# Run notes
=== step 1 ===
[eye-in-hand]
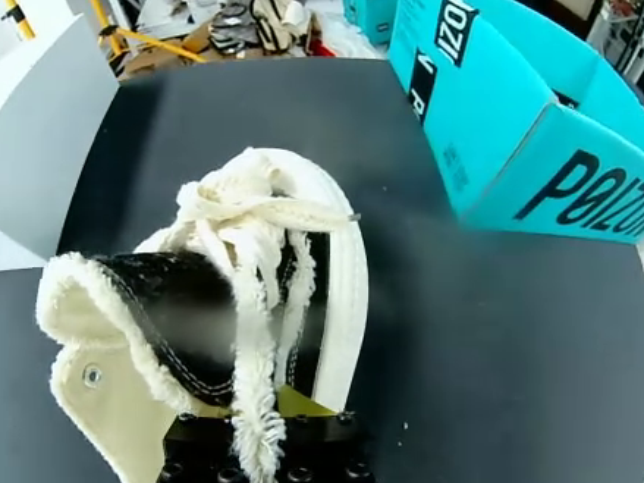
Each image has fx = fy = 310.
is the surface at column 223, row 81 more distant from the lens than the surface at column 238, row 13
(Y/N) N
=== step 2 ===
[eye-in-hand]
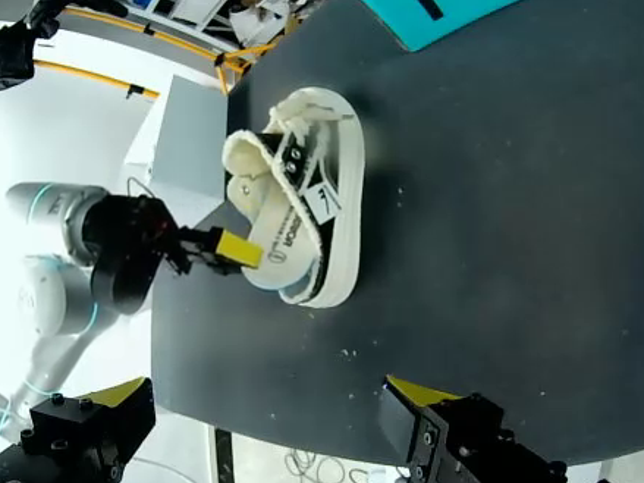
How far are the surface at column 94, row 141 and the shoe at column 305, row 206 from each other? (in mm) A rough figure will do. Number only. 1838
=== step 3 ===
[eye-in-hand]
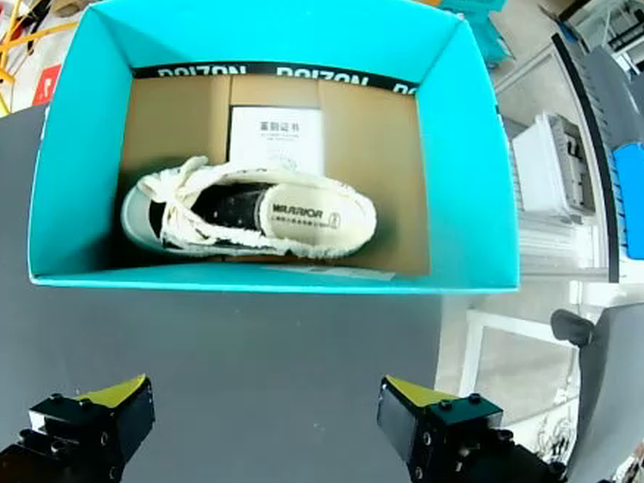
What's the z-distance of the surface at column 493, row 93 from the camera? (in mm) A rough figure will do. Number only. 247
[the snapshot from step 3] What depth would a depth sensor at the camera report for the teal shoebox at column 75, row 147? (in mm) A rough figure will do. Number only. 215
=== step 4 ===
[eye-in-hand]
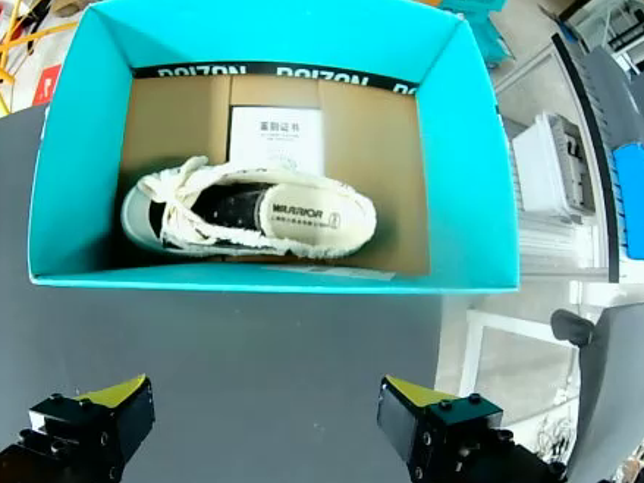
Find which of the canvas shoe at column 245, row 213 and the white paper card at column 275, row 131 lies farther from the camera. white paper card
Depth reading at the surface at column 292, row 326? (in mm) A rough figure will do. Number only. 340
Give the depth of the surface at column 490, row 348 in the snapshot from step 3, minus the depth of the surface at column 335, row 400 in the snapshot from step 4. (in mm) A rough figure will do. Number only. 276
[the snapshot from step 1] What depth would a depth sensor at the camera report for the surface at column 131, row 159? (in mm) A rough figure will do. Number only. 278
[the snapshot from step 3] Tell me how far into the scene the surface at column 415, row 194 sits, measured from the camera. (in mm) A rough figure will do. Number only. 377
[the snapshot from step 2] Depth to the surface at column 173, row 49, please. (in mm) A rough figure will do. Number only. 1791
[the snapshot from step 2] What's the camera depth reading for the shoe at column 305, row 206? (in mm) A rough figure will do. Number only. 272
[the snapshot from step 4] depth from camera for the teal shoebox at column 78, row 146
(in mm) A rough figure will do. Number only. 219
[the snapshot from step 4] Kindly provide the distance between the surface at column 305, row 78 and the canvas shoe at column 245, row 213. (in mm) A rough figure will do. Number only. 222
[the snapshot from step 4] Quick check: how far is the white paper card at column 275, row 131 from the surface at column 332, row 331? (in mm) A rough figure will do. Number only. 246
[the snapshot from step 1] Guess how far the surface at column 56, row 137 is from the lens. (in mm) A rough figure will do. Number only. 219
